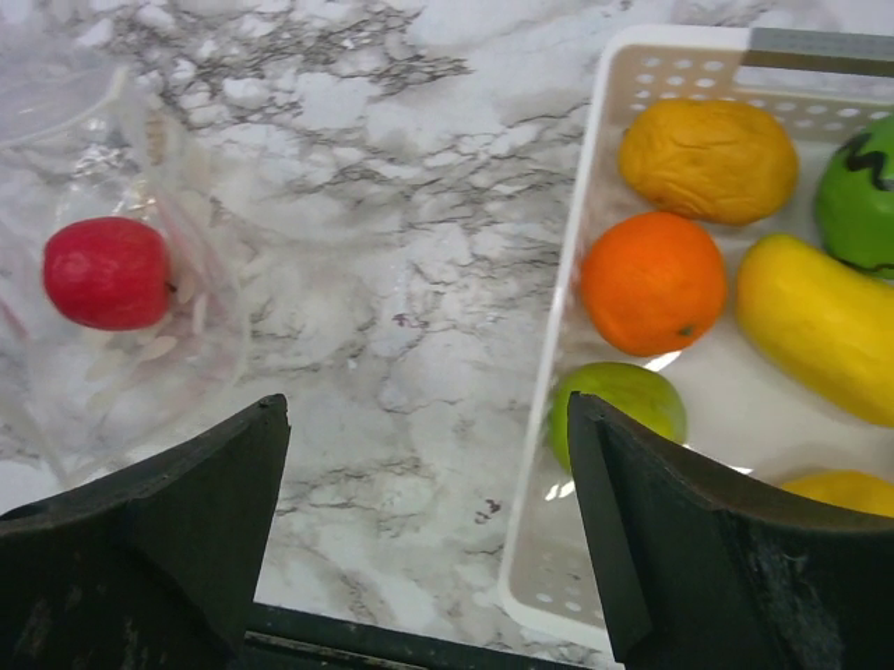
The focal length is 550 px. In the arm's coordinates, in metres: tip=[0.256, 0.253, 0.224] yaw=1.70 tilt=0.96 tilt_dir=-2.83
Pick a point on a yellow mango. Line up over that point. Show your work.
Yellow mango: pixel (815, 314)
Spot straight below the gripper: (525, 389)
Gap right in the image ≈ 0.148 m
Gap up in the image ≈ 0.037 m
Image right, in the arm's axes = (cos(yaw), sin(yaw)) = (cos(1.70), sin(1.70)) = (-0.129, 0.992)
Image up, in the arm's axes = (-sin(yaw), cos(yaw)) = (-0.992, -0.129)
Move = gap right × image right + gap up × image up = 0.148 × (-0.129, 0.992) + 0.037 × (-0.992, -0.129) = (-0.056, 0.142) m
Goal = tip + move = (0.256, 0.253) + (-0.056, 0.142) = (0.200, 0.395) m
Length of the move = √((-0.056)² + 0.142²) = 0.153 m
Already lined up (within 0.02 m)? 0.153 ≥ 0.02, so no
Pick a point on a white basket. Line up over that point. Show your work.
White basket: pixel (756, 422)
Spot straight below the gripper: (525, 389)
Gap right in the image ≈ 0.134 m
Gap up in the image ≈ -0.019 m
Image right, in the arm's axes = (cos(yaw), sin(yaw)) = (cos(1.70), sin(1.70)) = (-0.129, 0.992)
Image up, in the arm's axes = (-sin(yaw), cos(yaw)) = (-0.992, -0.129)
Move = gap right × image right + gap up × image up = 0.134 × (-0.129, 0.992) + (-0.019) × (-0.992, -0.129) = (0.002, 0.135) m
Goal = tip + move = (0.256, 0.253) + (0.002, 0.135) = (0.258, 0.388) m
Length of the move = √(0.002² + 0.135²) = 0.135 m
Already lined up (within 0.02 m)? 0.135 ≥ 0.02, so no
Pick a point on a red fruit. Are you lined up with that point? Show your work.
Red fruit: pixel (106, 268)
Spot straight below the gripper: (525, 389)
Gap right in the image ≈ -0.245 m
Gap up in the image ≈ 0.077 m
Image right, in the arm's axes = (cos(yaw), sin(yaw)) = (cos(1.70), sin(1.70)) = (-0.129, 0.992)
Image up, in the arm's axes = (-sin(yaw), cos(yaw)) = (-0.992, -0.129)
Move = gap right × image right + gap up × image up = -0.245 × (-0.129, 0.992) + 0.077 × (-0.992, -0.129) = (-0.045, -0.253) m
Goal = tip + move = (0.256, 0.253) + (-0.045, -0.253) = (0.211, 0.000) m
Length of the move = √((-0.045)² + (-0.253)²) = 0.257 m
Lined up (within 0.02 m)? 0.257 ≥ 0.02, so no
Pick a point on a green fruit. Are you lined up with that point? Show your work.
Green fruit: pixel (855, 194)
Spot straight below the gripper: (525, 389)
Gap right in the image ≈ 0.163 m
Gap up in the image ≈ 0.092 m
Image right, in the arm's axes = (cos(yaw), sin(yaw)) = (cos(1.70), sin(1.70)) = (-0.129, 0.992)
Image up, in the arm's axes = (-sin(yaw), cos(yaw)) = (-0.992, -0.129)
Move = gap right × image right + gap up × image up = 0.163 × (-0.129, 0.992) + 0.092 × (-0.992, -0.129) = (-0.112, 0.150) m
Goal = tip + move = (0.256, 0.253) + (-0.112, 0.150) = (0.144, 0.403) m
Length of the move = √((-0.112)² + 0.150²) = 0.187 m
Lined up (within 0.02 m)? 0.187 ≥ 0.02, so no
